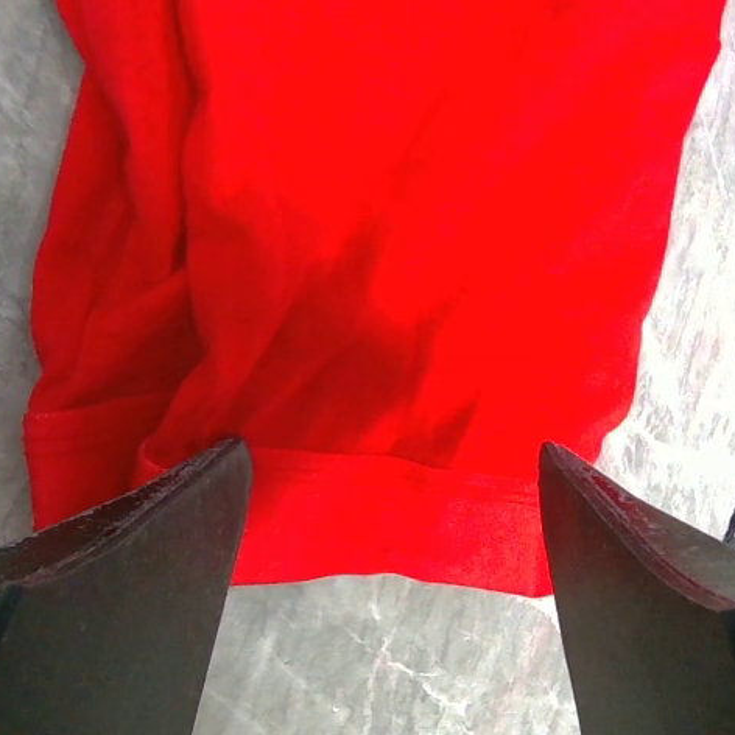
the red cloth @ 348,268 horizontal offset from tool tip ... left: 0.4 inches
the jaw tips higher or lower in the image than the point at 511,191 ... lower
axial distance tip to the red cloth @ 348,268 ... 1.5 inches
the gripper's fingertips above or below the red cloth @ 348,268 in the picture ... below
